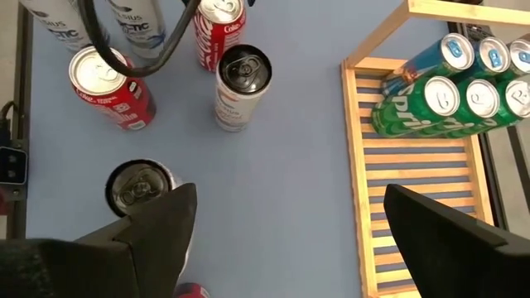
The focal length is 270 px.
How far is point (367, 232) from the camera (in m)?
0.413
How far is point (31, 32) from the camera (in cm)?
36.6
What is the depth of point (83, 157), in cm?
35.7
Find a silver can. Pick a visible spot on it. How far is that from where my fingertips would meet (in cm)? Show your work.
Where the fingertips would meet: pixel (293, 196), depth ~ 10.9 cm
Silver can: pixel (137, 186), depth ~ 22.9 cm
Ahead = object depth - fingertip depth = 22.9 - 10.9 = 12.0 cm
Right of the fingertips ~ -12.2 cm
Down from the fingertips ~ 1.2 cm
Straight-line distance = sqrt(ahead**2 + right**2 + down**2) = sqrt(12.0**2 + (-12.2)**2 + 1.2**2) = 17.2 cm
